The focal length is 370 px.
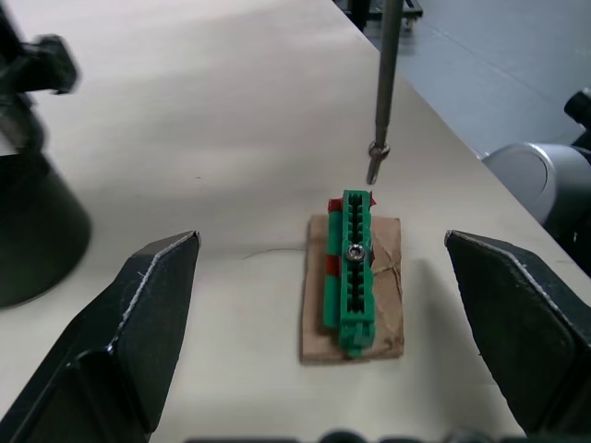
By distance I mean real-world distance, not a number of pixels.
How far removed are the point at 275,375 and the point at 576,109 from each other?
1.500 feet

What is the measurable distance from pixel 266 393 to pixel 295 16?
0.253 meters

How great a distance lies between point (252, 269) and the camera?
0.380ft

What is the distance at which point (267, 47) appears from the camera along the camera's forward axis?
0.227 meters

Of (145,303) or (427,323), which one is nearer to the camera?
(145,303)

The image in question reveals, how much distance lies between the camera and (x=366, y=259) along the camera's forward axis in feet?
0.322

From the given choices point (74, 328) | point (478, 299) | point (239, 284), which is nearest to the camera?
point (74, 328)

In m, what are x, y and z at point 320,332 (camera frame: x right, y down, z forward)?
(0.007, 0.030, 0.099)

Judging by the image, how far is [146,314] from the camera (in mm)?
66

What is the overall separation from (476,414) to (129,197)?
0.131 m

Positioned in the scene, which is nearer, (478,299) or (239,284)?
(478,299)

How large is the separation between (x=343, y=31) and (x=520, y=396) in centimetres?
22.9

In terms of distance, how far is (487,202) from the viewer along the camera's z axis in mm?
128

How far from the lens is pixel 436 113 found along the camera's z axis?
0.165 m

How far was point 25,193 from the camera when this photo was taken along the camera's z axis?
3.73 inches

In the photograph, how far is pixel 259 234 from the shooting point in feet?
0.408

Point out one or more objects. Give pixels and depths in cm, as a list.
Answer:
- small green block (355, 268): 9.9 cm
- tan cardboard scrap (388, 311): 10.2 cm

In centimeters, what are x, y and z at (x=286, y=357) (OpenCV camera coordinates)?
(-0.2, 3.7, 9.8)
